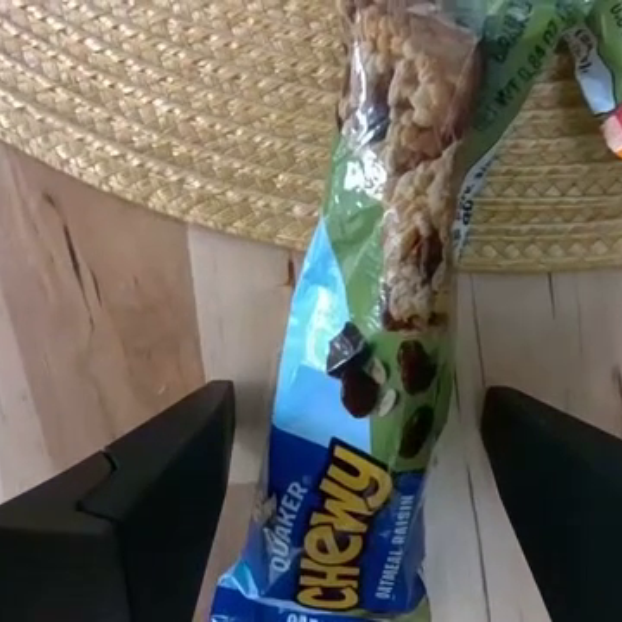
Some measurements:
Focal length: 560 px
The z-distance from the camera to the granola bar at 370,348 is 8.7 centimetres.
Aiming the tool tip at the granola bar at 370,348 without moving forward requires 0.3 centimetres left and 2.1 centimetres up.
